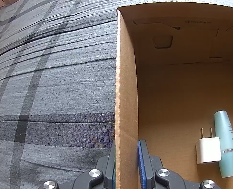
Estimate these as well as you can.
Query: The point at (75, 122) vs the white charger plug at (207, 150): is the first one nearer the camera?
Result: no
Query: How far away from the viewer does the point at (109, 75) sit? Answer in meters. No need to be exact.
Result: Around 0.25 meters.
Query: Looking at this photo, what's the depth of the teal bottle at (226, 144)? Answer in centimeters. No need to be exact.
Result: Approximately 13 centimeters.
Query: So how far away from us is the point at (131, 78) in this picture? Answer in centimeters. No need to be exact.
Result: That's 14 centimeters.
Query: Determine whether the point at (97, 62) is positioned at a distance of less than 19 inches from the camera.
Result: yes
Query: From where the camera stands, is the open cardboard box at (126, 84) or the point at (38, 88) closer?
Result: It's the open cardboard box at (126, 84).
